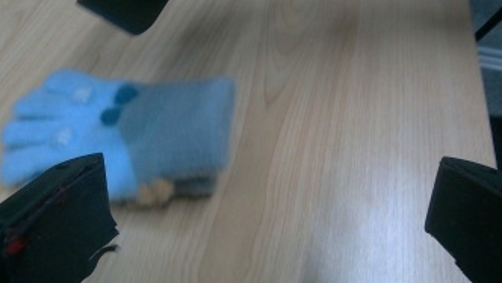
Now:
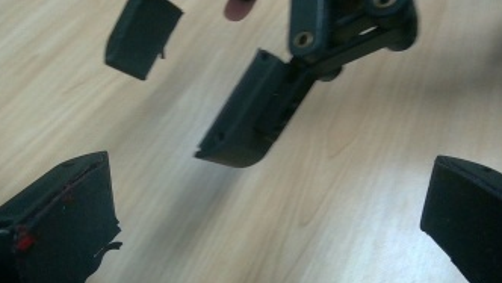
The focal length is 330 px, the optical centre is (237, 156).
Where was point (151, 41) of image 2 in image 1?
moved
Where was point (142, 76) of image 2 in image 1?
moved
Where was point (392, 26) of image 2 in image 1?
moved
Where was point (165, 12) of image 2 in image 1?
moved
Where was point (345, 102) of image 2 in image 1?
[228, 206]
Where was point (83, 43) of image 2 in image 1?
out of view
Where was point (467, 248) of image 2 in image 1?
on the gripper
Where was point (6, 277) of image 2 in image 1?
on the gripper
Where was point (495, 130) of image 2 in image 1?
hidden
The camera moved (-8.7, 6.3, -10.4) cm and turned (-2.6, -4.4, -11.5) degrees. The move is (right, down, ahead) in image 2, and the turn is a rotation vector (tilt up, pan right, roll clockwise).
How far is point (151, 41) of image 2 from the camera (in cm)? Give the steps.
Match in image 1: it moved, so can't triangulate
Depth by eye ≈ 16.4 cm
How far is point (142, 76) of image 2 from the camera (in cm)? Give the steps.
Match in image 1: it moved, so can't triangulate
Depth by eye ≈ 17.1 cm
